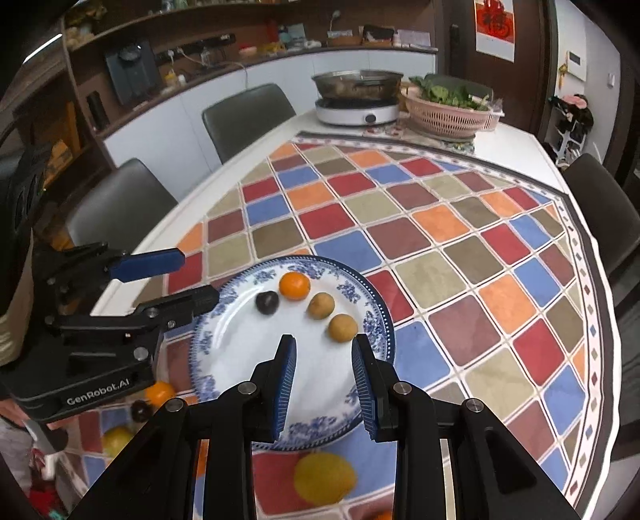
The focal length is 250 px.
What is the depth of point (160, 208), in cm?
68.4
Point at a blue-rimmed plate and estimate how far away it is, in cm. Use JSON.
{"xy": [234, 338], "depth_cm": 25.5}
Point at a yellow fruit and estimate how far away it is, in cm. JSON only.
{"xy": [321, 306], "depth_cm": 24.6}
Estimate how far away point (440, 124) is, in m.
0.445
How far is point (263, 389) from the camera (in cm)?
7.8
